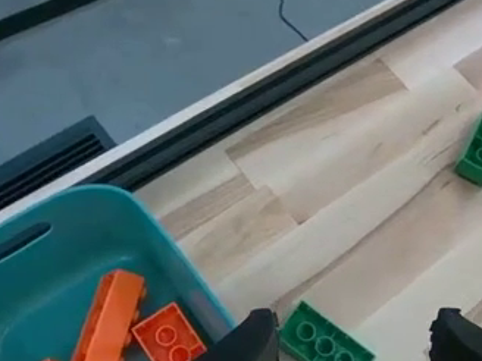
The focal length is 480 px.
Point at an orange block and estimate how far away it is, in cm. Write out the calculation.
Location: (166, 336)
Endpoints: (147, 356), (190, 327)
Size in the image = √((190 − 147)² + (356 − 327)²) = 52 px
True size ≈ 3.1 cm
Depth = focal length × true size ÷ size in the image = 480 × 3.1 ÷ 52 = 28.6 cm
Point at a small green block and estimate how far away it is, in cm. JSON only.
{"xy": [316, 342], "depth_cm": 31.7}
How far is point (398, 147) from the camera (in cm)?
40.7
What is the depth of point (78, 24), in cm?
140.5
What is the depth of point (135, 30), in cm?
142.2
